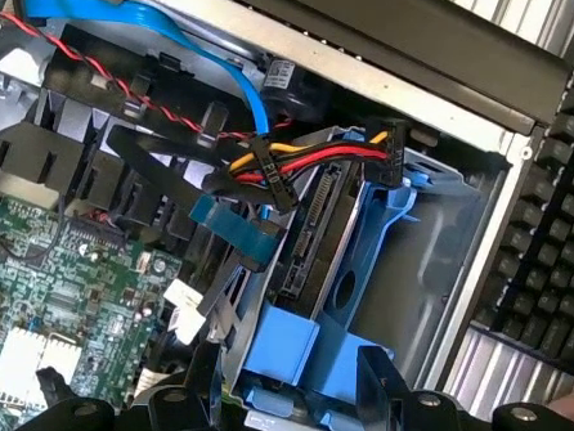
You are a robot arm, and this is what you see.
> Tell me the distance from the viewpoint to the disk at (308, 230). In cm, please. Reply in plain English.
About 19.8 centimetres.
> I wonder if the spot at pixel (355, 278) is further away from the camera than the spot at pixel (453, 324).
yes
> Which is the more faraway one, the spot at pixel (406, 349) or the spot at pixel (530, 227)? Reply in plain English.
That would be the spot at pixel (530, 227).
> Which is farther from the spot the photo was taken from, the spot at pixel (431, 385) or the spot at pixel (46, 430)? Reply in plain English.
The more distant is the spot at pixel (431, 385).
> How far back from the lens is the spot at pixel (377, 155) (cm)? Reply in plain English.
Its depth is about 17.3 centimetres.
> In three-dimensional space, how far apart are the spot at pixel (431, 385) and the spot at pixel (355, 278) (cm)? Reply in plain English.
Just about 5.8 centimetres.
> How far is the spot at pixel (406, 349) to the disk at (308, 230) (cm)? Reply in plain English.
Just about 7.1 centimetres.
